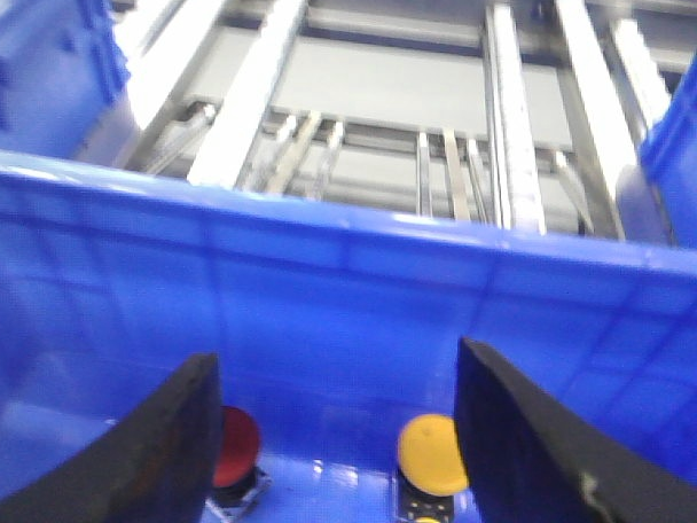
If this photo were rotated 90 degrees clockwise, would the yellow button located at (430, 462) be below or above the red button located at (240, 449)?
Below
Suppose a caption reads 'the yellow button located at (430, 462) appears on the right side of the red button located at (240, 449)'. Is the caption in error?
No
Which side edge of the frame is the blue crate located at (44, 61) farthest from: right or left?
Right
